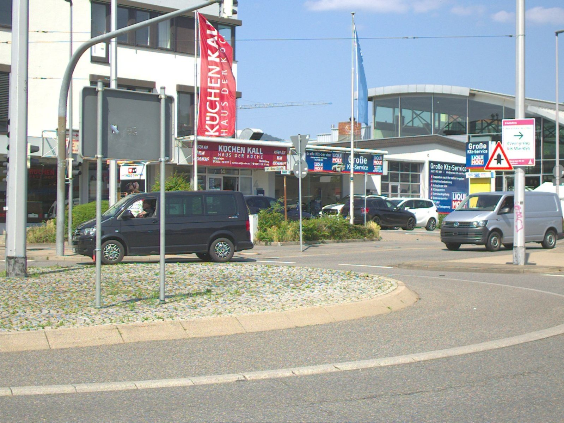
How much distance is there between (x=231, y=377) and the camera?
10.2m

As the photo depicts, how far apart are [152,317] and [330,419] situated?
527 cm

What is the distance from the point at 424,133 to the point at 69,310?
180 feet

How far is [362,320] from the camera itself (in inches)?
573

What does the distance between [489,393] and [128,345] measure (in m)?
4.02

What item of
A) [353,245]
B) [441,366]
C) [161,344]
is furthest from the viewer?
[353,245]

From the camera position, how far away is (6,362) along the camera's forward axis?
11.0 meters

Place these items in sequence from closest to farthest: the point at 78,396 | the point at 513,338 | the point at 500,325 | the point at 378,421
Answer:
the point at 378,421 → the point at 78,396 → the point at 513,338 → the point at 500,325

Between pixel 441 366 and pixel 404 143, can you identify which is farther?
pixel 404 143

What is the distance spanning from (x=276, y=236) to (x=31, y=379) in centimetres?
3017

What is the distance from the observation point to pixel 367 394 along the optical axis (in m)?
9.54

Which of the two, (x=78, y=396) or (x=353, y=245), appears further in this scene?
(x=353, y=245)

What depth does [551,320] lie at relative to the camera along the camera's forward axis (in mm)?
15083

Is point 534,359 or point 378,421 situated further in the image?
point 534,359

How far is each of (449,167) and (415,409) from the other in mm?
61782

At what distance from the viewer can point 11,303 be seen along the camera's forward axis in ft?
52.2

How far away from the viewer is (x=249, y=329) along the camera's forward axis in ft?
43.2

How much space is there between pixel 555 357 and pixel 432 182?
57.8m

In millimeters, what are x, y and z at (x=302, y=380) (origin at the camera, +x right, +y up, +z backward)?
(173, -1412, -10187)

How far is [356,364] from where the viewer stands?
11058 mm

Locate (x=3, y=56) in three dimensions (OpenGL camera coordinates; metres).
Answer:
(-11.17, 6.18, -48.34)

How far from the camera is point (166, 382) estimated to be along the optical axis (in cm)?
980

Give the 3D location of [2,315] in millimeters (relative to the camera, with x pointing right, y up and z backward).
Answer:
(-3250, -1203, -14027)
